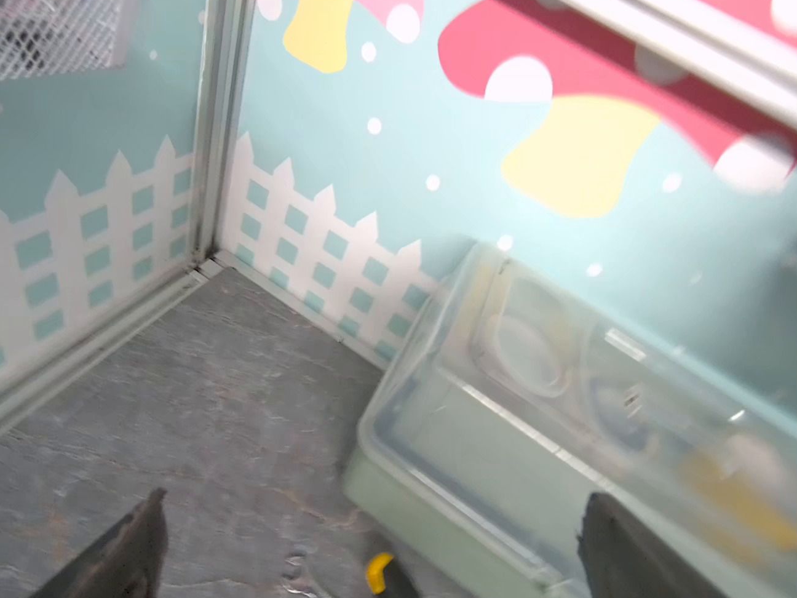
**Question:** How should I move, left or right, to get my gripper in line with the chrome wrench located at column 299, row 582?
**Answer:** left

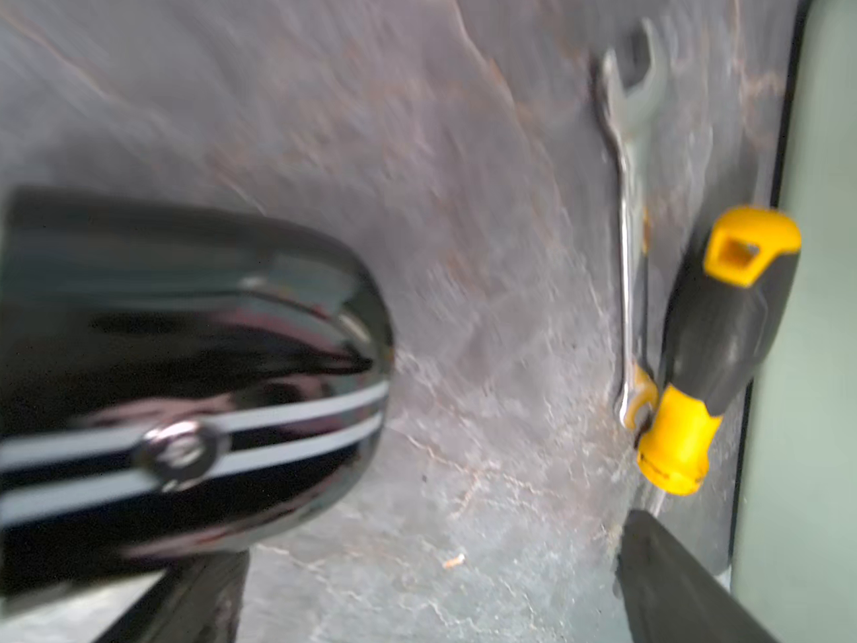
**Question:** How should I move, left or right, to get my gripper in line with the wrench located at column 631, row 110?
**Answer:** right

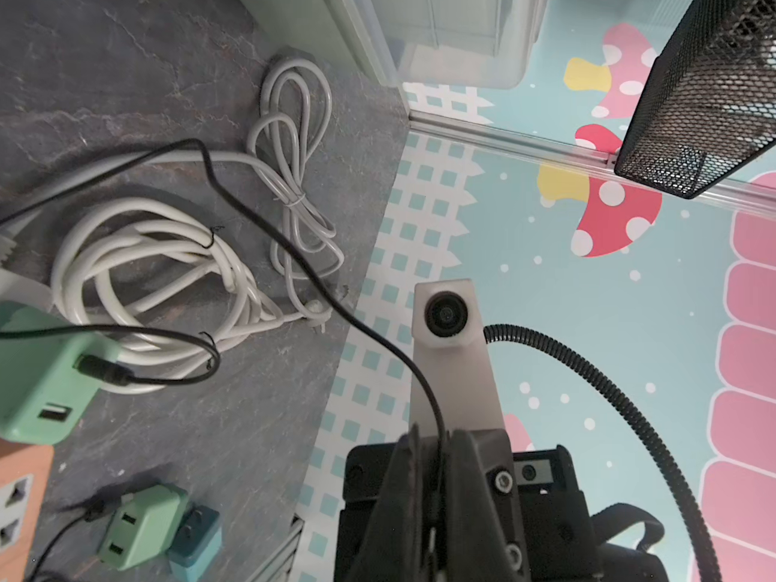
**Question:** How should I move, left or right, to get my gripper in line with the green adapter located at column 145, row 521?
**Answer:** left

